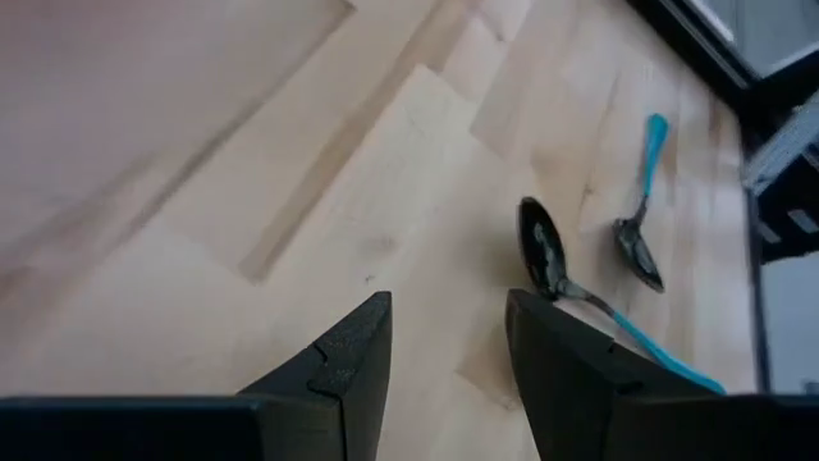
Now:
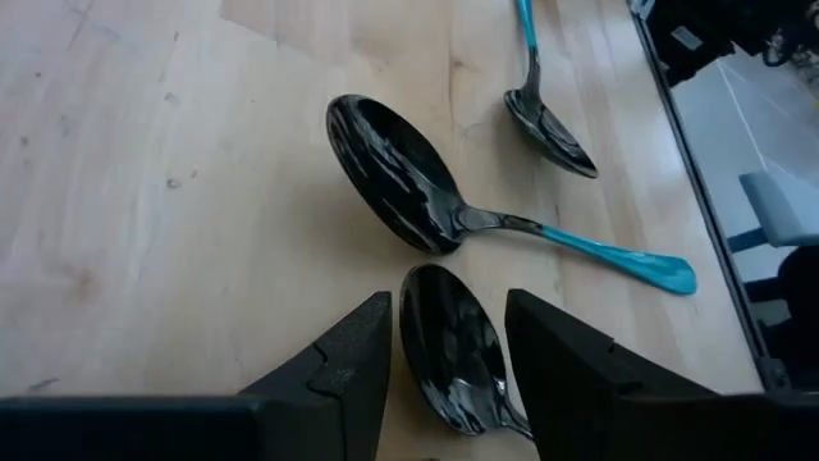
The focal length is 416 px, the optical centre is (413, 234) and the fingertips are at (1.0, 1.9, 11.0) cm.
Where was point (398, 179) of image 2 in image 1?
[540, 248]
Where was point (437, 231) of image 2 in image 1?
[547, 285]
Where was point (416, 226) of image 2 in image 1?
[539, 277]
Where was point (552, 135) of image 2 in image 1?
[638, 256]
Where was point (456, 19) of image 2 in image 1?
[597, 161]
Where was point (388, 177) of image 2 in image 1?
[536, 245]
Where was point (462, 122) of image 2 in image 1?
[581, 228]
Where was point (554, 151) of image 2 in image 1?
[636, 266]
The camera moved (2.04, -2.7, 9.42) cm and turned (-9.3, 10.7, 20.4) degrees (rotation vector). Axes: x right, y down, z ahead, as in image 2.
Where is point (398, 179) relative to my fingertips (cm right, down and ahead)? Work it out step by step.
In image 1: (540, 248)
Lens distortion: small
With the camera's turn undone = (540, 248) rotated by (9.3, -10.7, -20.4) degrees = (447, 151)
Parallax in x = 447 - 398 = 49 px
Pixels from centre = 447 - 413 = 34 px
Depth = (focal length × move right - pixels from centre × move ahead) / parallax = (416 × 2.04 - 34 × 9.42) / 49 = (848.64 - 320.28) / 49 = 528.36 / 49 = 10.8 cm
Right of the camera = (x - centre x) × depth / focal length = (398 - 413) × 10.8 / 416 = -0.4 cm
Down from the camera = (y - centre y) × depth / focal length = (179 - 234) × 10.8 / 416 = -1.4 cm
Offset = (right, down, depth) - fingertips = (-0.4, -1.4, 10.8) - (1.0, 1.9, 11.0) = (-1.4, -3.3, -0.2) cm
Between the fingers? no
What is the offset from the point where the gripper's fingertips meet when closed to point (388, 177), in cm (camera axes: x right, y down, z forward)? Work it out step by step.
In image 1: (536, 245)
Lens distortion: small
With the camera's turn undone = (536, 245) rotated by (9.3, -10.7, -20.4) degrees = (442, 150)
Parallax in x = 442 - 388 = 54 px
Pixels from centre = 442 - 413 = 29 px
Depth = (focal length × move right - pixels from centre × move ahead) / parallax = (416 × 2.04 - 29 × 9.42) / 54 = (848.64 - 273.18) / 54 = 575.46 / 54 = 10.7 cm
Right of the camera = (x - centre x) × depth / focal length = (388 - 413) × 10.7 / 416 = -0.6 cm
Down from the camera = (y - centre y) × depth / focal length = (177 - 234) × 10.7 / 416 = -1.5 cm
Offset = (right, down, depth) - fingertips = (-0.6, -1.5, 10.7) - (1.0, 1.9, 11.0) = (-1.6, -3.4, -0.3) cm
Between the fingers? no
